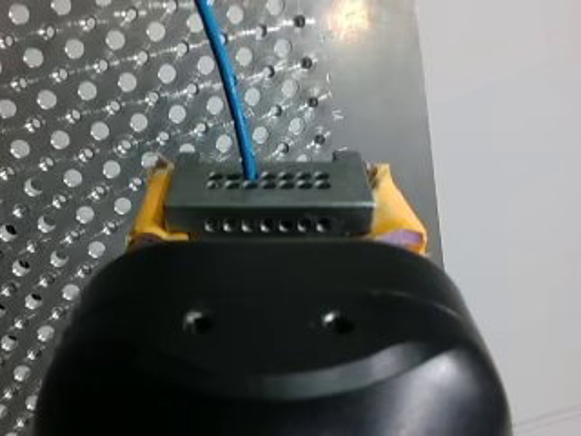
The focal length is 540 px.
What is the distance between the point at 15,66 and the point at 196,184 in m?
0.189

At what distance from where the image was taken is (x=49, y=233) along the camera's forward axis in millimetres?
280

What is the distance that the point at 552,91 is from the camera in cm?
106.0

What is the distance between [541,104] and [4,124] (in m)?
1.022

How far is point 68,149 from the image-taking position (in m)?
0.271

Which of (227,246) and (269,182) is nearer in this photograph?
(227,246)

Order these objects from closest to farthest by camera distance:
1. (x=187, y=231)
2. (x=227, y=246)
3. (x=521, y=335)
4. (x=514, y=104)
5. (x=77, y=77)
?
(x=227, y=246), (x=187, y=231), (x=77, y=77), (x=514, y=104), (x=521, y=335)

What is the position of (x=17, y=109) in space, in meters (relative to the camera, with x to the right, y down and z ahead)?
(-0.134, -0.053, 0.260)

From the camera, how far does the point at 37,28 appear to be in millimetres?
253

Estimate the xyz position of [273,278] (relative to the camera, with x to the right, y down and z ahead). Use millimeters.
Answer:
(-3, 9, 81)

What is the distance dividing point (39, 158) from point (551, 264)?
1.137 meters

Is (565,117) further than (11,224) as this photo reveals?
Yes

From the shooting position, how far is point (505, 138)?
1070 millimetres

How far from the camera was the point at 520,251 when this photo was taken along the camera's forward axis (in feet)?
3.782

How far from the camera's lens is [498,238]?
1.132 m

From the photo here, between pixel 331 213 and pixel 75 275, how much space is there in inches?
8.62

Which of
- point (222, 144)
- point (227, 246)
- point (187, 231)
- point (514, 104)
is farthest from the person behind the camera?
point (514, 104)

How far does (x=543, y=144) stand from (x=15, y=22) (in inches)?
41.05

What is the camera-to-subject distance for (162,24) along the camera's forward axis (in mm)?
264

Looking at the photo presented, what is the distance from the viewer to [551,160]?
1.107 m

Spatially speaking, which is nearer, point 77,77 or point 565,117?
point 77,77

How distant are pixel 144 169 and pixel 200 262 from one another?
0.210 metres

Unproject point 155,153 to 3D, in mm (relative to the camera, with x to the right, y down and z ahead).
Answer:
(-71, -34, 281)
